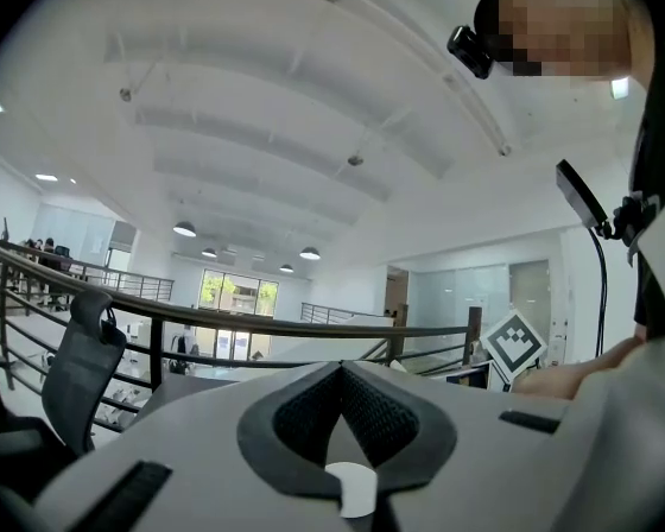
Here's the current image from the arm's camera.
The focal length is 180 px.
Question: I need the actual distance from the point at (473,135) to the point at (289,223), not the on-screen one. (in feet) Return JSON.
Answer: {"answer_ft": 18}

Question: Now find how far the point at (505,248) is from the point at (396,169). (in feet) Return JSON.
Answer: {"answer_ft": 9}

Question: Estimate the camera's range to the point at (289,223). (in feet) Return JSON.
Answer: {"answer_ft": 19}

Question: How far is the point at (455,222) from where the picture was taken (feet)? Return JSON.
Answer: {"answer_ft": 8}

Question: So how far away from us is the point at (454,163) in this picture (feet)? Return JSON.
Answer: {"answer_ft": 8}

Question: Say whether the point at (505,248) is located less than 15 ft from the camera that shot this. Return JSON.
Answer: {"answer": true}

